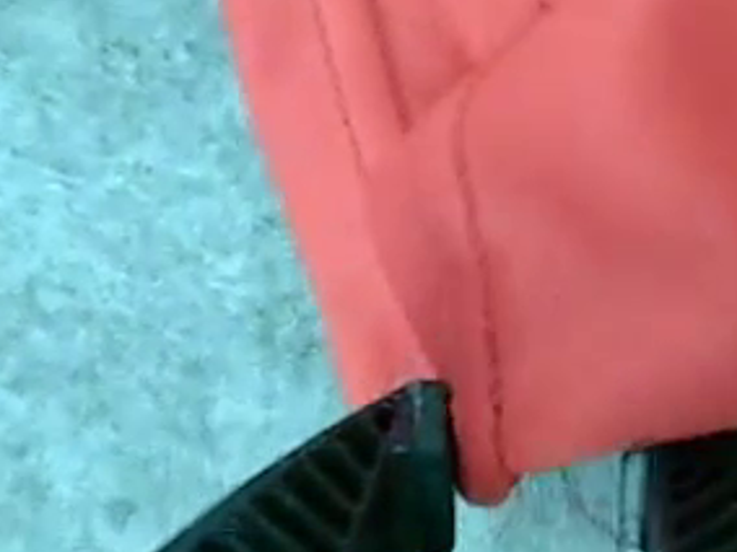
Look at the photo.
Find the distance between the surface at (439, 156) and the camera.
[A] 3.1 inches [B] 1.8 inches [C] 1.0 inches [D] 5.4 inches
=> D
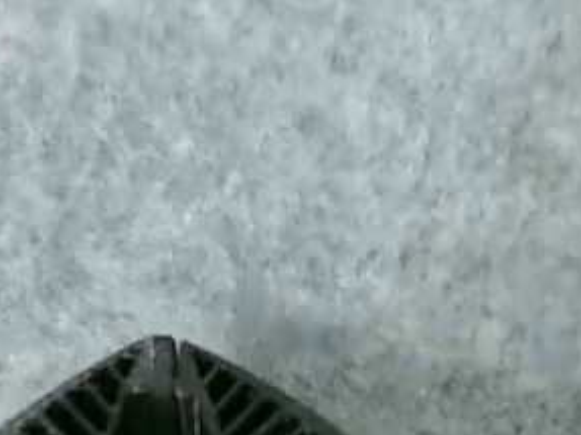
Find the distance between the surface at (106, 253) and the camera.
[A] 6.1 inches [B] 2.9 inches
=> A
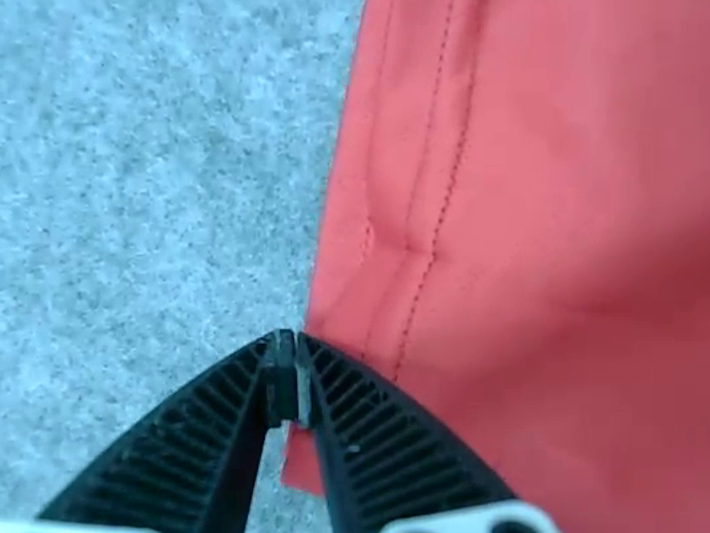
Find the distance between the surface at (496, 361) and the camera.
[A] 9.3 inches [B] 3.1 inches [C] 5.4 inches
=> C
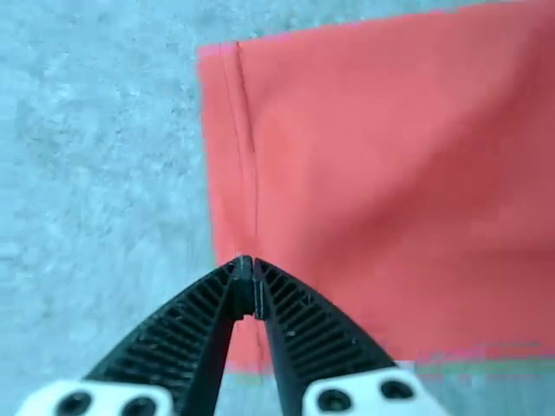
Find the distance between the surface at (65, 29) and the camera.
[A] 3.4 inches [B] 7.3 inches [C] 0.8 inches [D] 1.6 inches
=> B
